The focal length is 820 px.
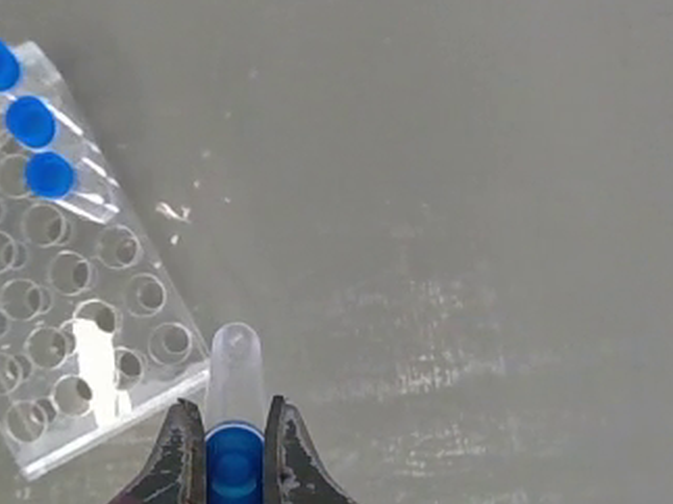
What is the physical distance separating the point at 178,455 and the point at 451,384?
0.727 feet

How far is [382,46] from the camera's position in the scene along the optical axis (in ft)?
1.062

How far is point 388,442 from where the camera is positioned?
0.318m

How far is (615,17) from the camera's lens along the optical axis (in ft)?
1.098

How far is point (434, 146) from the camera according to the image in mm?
325

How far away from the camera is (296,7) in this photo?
12.62 inches

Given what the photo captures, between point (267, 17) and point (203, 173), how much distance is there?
6.5 cm

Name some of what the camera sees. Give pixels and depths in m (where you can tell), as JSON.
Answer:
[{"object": "tube rack", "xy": [26, 307], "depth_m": 0.303}, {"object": "blue-capped tube", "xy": [238, 363]}]

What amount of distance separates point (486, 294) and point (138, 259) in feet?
0.445

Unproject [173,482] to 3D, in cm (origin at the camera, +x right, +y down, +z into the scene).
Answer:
(-2.1, 3.0, 10.2)

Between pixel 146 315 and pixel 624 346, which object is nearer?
pixel 146 315

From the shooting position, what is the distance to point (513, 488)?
323mm

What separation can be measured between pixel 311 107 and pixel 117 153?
0.251 feet

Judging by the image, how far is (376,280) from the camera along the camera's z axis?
0.320m

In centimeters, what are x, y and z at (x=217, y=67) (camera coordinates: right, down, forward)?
(-4.6, -7.0, 31.6)

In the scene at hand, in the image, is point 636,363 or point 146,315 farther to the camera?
point 636,363

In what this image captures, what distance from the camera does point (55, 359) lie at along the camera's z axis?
304 mm
